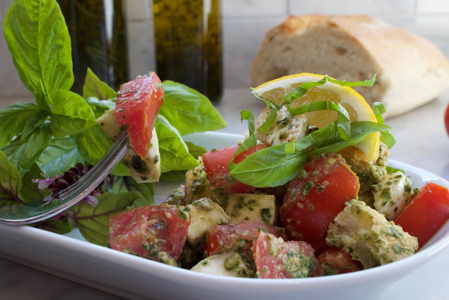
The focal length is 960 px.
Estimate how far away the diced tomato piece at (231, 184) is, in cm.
42.6
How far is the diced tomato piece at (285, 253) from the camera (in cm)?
38.1
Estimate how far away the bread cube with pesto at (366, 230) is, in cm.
39.4
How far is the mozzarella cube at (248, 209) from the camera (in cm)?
41.5
